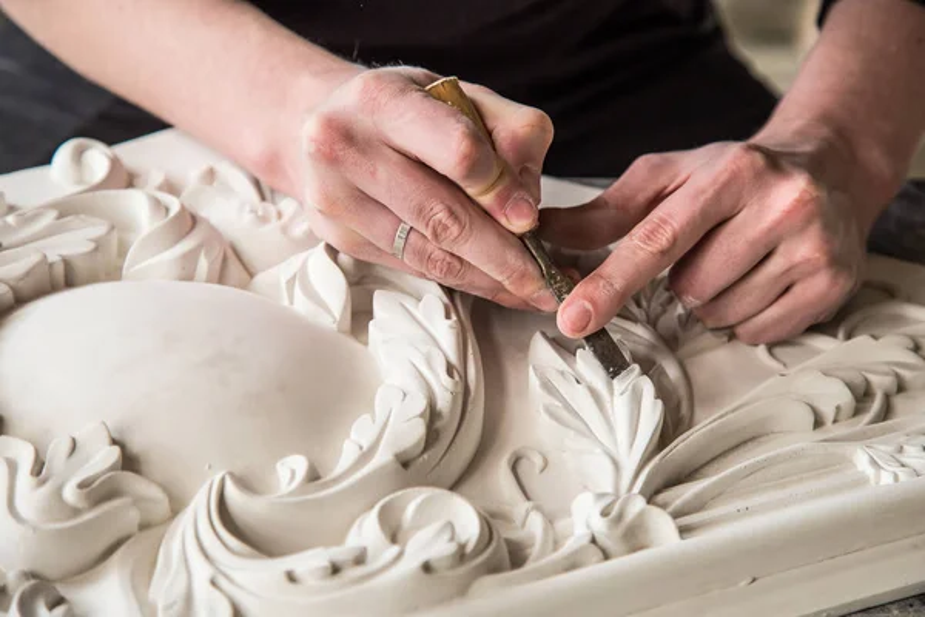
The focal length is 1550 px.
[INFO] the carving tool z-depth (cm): 60.3
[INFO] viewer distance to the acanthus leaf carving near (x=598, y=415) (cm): 59.9
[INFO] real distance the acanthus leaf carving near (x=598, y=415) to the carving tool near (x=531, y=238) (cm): 7.3
